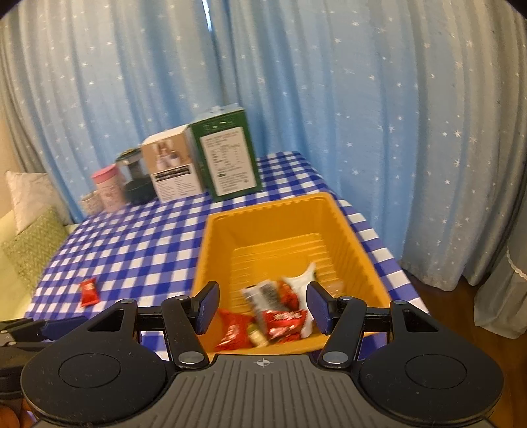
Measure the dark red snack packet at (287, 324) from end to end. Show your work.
Real size ≈ 4.2 cm
Edges: (265, 325), (303, 324)
Size in the image = √((303 - 265)² + (325 - 324)²) = 38 px
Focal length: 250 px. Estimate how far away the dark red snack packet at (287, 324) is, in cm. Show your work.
Depth = focal length × real size / size in the image = 250 × 4.2 / 38 = 27.6 cm
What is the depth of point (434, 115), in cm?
63.3
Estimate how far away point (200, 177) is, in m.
0.656
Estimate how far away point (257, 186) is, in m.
0.585
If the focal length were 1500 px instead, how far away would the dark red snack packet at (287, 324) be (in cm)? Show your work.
Depth = focal length × real size / size in the image = 1500 × 4.2 / 38 = 165.8 cm
